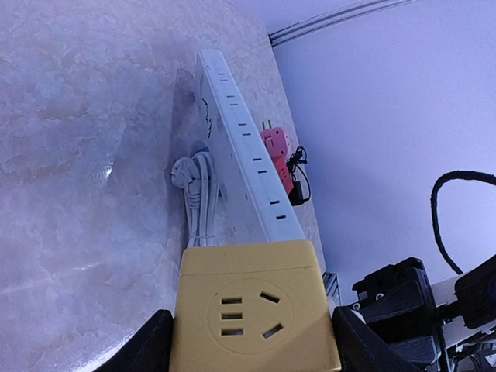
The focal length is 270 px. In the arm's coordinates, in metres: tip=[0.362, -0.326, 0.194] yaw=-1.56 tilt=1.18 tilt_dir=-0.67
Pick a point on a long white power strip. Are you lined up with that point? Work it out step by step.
Long white power strip: pixel (262, 216)
Spot straight below the gripper: (252, 322)
Offset right in the picture ≈ 0.044 m
Offset up in the picture ≈ 0.054 m
Picture right, in the arm's axes = (cos(yaw), sin(yaw)) = (cos(-1.56), sin(-1.56)) = (0.011, -1.000)
Picture up, in the arm's axes = (-sin(yaw), cos(yaw)) = (1.000, 0.011)
Move = offset right × picture right + offset up × picture up = 0.044 × (0.011, -1.000) + 0.054 × (1.000, 0.011) = (0.054, -0.043) m
Goal = tip + move = (0.362, -0.326) + (0.054, -0.043) = (0.416, -0.369) m
Length of the move = √(0.054² + (-0.043)²) = 0.069 m
Lined up (within 0.02 m)? 0.069 ≥ 0.02, so no
